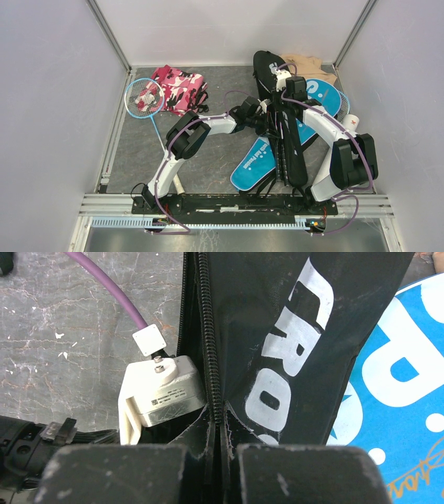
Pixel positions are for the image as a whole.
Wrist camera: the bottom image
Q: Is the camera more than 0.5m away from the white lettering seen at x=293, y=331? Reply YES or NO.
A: NO
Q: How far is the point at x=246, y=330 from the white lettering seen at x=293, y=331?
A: As the crow flies, the point at x=246, y=330 to the white lettering seen at x=293, y=331 is 0.051m.
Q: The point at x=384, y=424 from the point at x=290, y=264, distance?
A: The straight-line distance between the point at x=384, y=424 and the point at x=290, y=264 is 0.187m.
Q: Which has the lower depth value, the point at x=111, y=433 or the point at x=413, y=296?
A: Of the point at x=111, y=433 and the point at x=413, y=296, the shallower in depth is the point at x=111, y=433.
